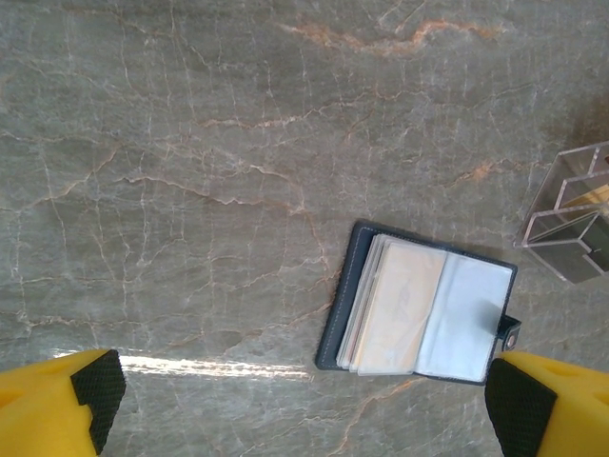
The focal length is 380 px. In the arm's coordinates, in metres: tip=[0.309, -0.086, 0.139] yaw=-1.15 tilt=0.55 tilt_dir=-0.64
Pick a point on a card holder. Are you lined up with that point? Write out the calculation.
Card holder: at (364, 232)
Going straight down, the gripper lands at: (196, 253)
Error right in the picture ≈ 0.110 m
Error up in the picture ≈ 0.000 m
Picture right, in the arm's axes = (cos(yaw), sin(yaw)) = (cos(-1.15), sin(-1.15)) = (0.408, -0.913)
Picture up, in the arm's axes = (-sin(yaw), cos(yaw)) = (0.913, 0.408)
Move = error right × picture right + error up × picture up = 0.110 × (0.408, -0.913) + 0.000 × (0.913, 0.408) = (0.045, -0.100) m
Goal = tip + move = (0.309, -0.086) + (0.045, -0.100) = (0.354, -0.186) m
Distance to move = √(0.045² + (-0.100)²) = 0.110 m
Lined up (within 0.02 m)? 0.110 ≥ 0.02, so no
